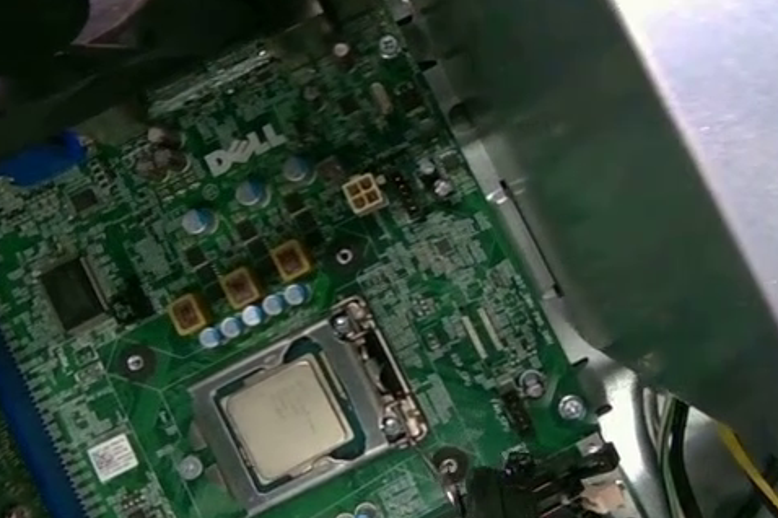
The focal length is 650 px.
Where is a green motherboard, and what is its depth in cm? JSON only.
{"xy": [270, 316], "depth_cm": 20.6}
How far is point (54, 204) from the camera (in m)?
0.209
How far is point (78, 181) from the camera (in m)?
0.209
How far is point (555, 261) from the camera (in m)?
0.205
